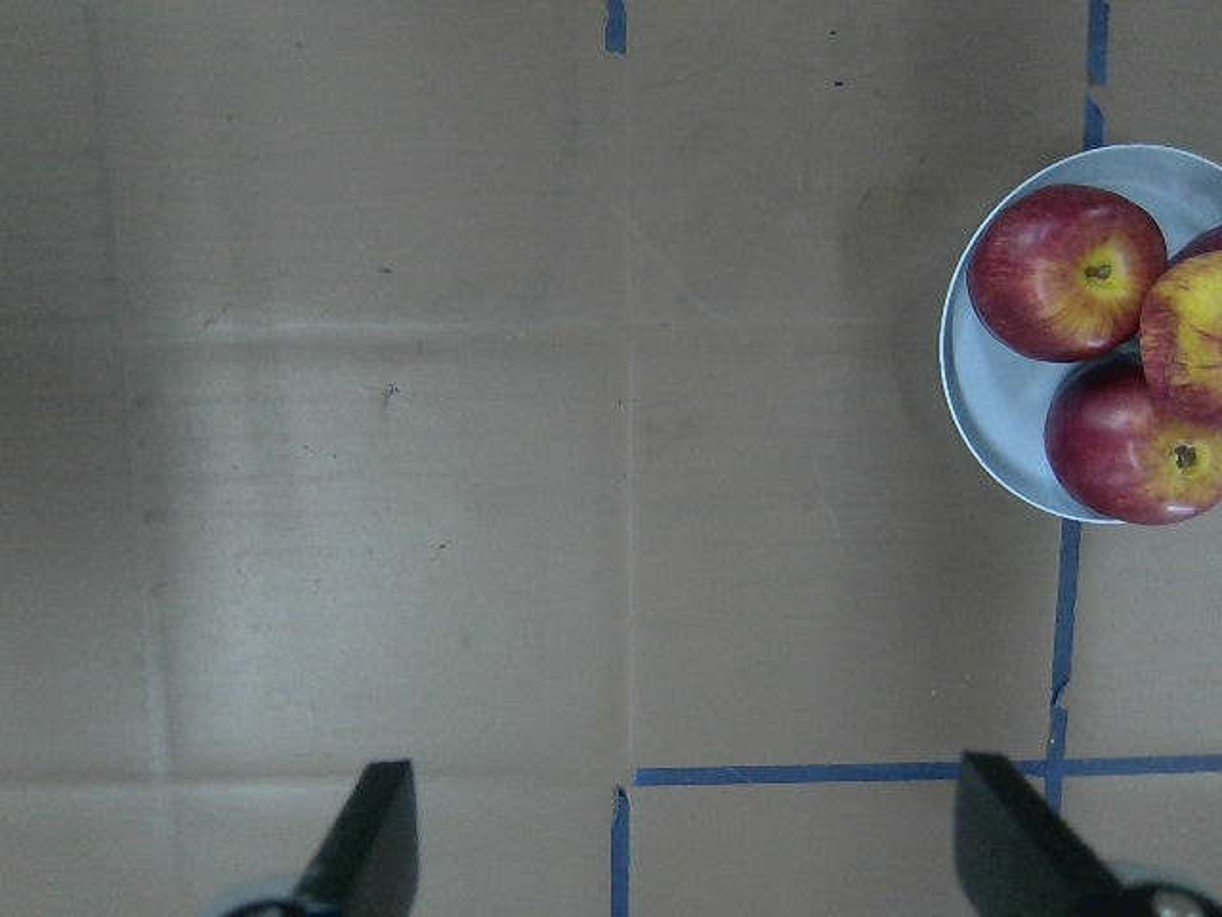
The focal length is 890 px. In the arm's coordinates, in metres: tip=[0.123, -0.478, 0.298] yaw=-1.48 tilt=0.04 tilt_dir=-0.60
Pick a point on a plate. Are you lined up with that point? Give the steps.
Plate: at (999, 390)
Spot straight below the gripper: (627, 532)
Gap right in the picture ≈ 0.191 m
Gap up in the picture ≈ 0.068 m
Picture right, in the arm's axes = (cos(yaw), sin(yaw)) = (cos(-1.48), sin(-1.48)) = (0.091, -0.996)
Picture up, in the arm's axes = (-sin(yaw), cos(yaw)) = (0.996, 0.091)
Move = gap right × picture right + gap up × picture up = 0.191 × (0.091, -0.996) + 0.068 × (0.996, 0.091) = (0.085, -0.184) m
Goal = tip + move = (0.123, -0.478) + (0.085, -0.184) = (0.208, -0.662) m
Length of the move = √(0.085² + (-0.184)²) = 0.203 m
Lined up (within 0.02 m)? 0.203 ≥ 0.02, so no
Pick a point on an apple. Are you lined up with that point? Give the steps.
Apple: at (1062, 268)
Spot straight below the gripper: (627, 532)
Gap right in the picture ≈ 0.185 m
Gap up in the picture ≈ 0.119 m
Picture right, in the arm's axes = (cos(yaw), sin(yaw)) = (cos(-1.48), sin(-1.48)) = (0.091, -0.996)
Picture up, in the arm's axes = (-sin(yaw), cos(yaw)) = (0.996, 0.091)
Move = gap right × picture right + gap up × picture up = 0.185 × (0.091, -0.996) + 0.119 × (0.996, 0.091) = (0.135, -0.173) m
Goal = tip + move = (0.123, -0.478) + (0.135, -0.173) = (0.258, -0.651) m
Length of the move = √(0.135² + (-0.173)²) = 0.219 m
Lined up (within 0.02 m)? 0.219 ≥ 0.02, so no
